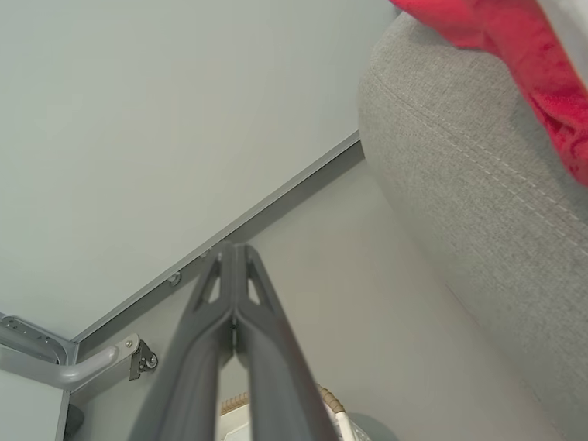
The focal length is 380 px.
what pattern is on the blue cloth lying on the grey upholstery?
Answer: the cloth there is red and white, not blue
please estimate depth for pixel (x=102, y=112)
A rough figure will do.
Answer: Its depth is about 0.55 m.
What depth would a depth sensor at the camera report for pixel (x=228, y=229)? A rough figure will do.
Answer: Maybe 0.77 m.
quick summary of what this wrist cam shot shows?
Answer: A grey gripper points down at a grey floor between a pale flat panel and a grey upholstered piece with red and white fabric on it, with a metal bracket at lower left and a partly hidden light-coloured item at the bottom.
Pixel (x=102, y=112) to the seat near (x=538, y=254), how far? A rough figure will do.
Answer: I get 0.57 m.
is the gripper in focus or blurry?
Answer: blurry, especially close to the camera
